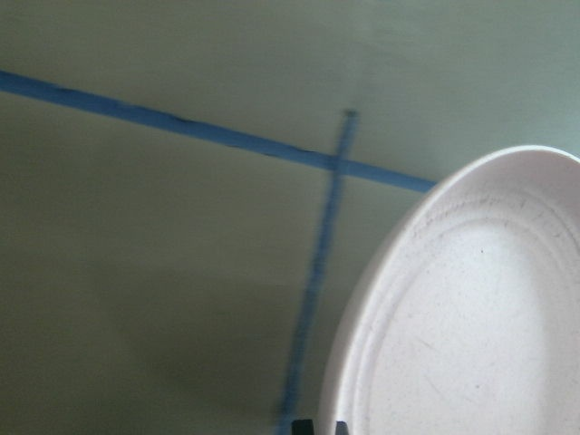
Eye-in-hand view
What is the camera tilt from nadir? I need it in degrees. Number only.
19
